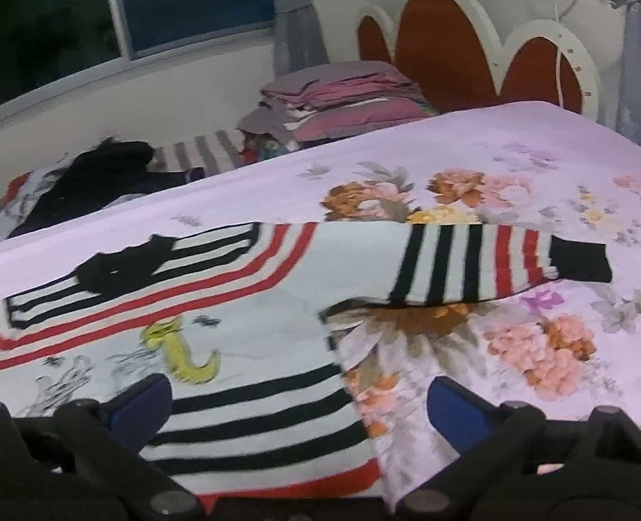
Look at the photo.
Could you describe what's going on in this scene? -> A striped white, black and red long-sleeved top is laid out on a bed with a pale floral cover, with a gripper in front of it. Behind it are a pile of pink and grey bedding, some dark clothing, a window and a brown and white scalloped headboard.
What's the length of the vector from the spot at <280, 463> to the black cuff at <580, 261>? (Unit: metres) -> 0.382m
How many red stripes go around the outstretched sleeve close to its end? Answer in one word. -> Two
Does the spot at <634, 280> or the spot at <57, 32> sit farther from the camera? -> The spot at <57, 32>
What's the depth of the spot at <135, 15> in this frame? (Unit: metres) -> 1.659m
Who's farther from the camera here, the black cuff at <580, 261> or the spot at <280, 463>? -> The black cuff at <580, 261>
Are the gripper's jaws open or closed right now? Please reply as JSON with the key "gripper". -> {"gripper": "open"}
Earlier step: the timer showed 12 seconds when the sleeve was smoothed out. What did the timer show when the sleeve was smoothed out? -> 12 seconds
